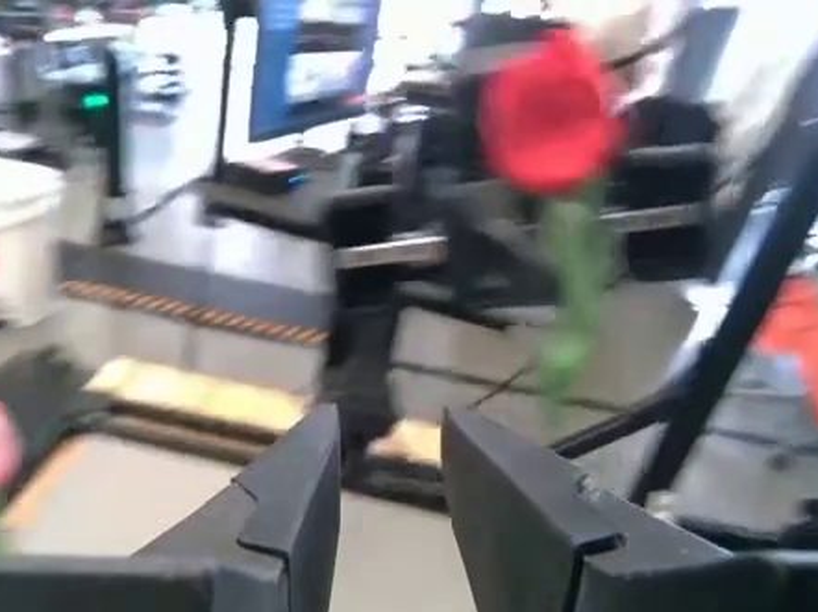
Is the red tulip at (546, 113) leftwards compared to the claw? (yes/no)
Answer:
No.
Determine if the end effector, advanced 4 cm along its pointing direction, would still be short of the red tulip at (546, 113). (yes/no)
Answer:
Yes.
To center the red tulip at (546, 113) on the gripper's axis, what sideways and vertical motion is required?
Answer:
Right: 5.3 cm and up: 5.8 cm.
